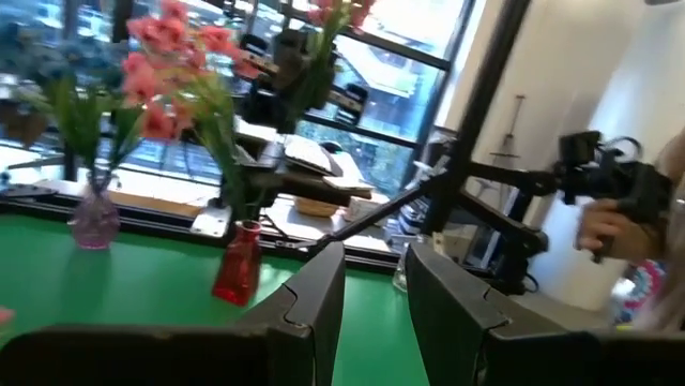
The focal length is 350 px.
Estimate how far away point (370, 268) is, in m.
0.69
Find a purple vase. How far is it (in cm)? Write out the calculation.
Pixel: (93, 223)
Endpoints: (79, 246), (111, 200)
Span in pixels = √((111 − 79)² + (246 − 200)²) = 56 px
Physical span ≈ 7.9 cm
Distance = focal length × physical span ÷ span in pixels = 350 × 7.9 ÷ 56 = 49.4 cm
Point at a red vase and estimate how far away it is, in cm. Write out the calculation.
Pixel: (237, 283)
Endpoints: (224, 255), (259, 268)
Span in pixels = √((259 − 224)² + (268 − 255)²) = 37 px
Physical span ≈ 5.3 cm
Distance = focal length × physical span ÷ span in pixels = 350 × 5.3 ÷ 37 = 50.1 cm
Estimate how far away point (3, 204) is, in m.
0.53
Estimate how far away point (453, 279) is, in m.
0.08
